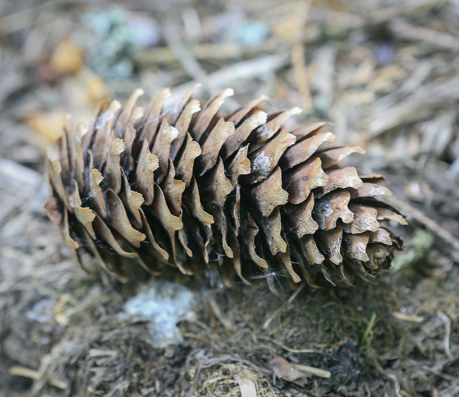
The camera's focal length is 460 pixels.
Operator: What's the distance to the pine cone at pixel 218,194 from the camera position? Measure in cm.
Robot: 10.0
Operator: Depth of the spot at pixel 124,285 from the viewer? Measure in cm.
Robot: 12.3
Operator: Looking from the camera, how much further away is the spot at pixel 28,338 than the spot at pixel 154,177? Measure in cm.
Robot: 2.6
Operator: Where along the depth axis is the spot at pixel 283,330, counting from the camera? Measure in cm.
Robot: 11.1
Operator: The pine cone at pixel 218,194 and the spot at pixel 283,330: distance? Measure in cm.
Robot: 3.8
